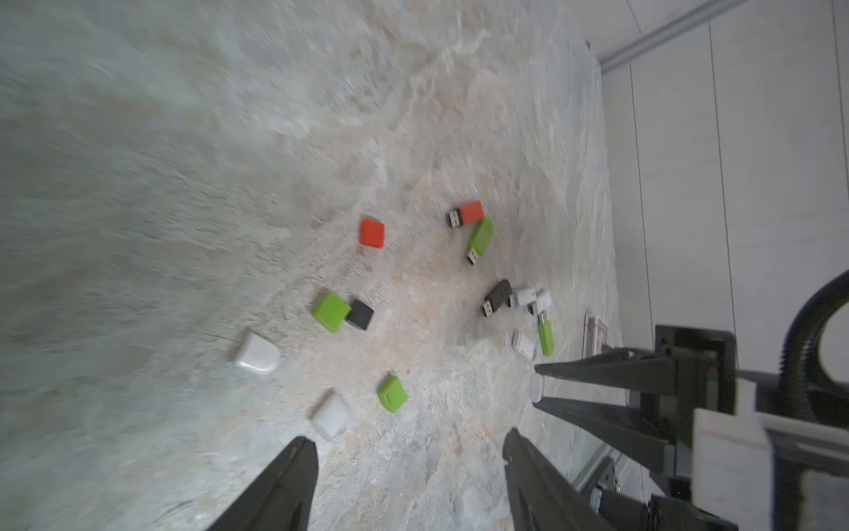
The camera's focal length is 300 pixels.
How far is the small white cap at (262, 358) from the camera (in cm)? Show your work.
True span ≈ 1.9 cm
Opposite edges: (242, 347), (276, 366)
Span in the image = √((276 - 242)² + (366 - 347)²) = 39 px
Distance from the camera = focal length · true span / span in the image = 300 · 1.9 / 39 = 14.6 cm
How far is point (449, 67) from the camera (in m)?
0.282
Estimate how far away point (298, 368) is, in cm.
17.0
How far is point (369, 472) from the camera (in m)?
0.198
